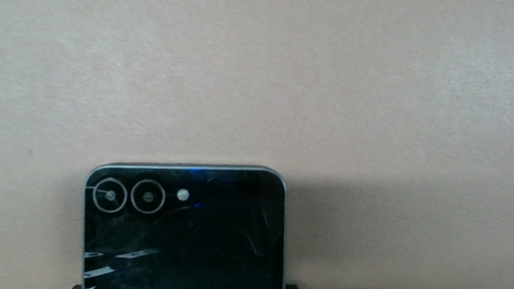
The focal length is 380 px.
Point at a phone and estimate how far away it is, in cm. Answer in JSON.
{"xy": [183, 286], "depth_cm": 12.6}
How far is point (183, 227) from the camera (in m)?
0.126
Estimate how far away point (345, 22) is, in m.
0.150
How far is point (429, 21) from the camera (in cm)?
15.0
